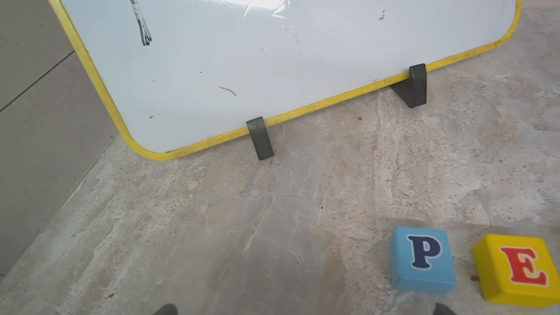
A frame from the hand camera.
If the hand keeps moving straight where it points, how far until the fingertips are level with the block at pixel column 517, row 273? Roughly 0.03 m.
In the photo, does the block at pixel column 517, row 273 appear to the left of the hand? No
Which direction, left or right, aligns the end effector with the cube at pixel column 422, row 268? Should be right.
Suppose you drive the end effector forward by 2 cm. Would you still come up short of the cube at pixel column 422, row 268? Yes
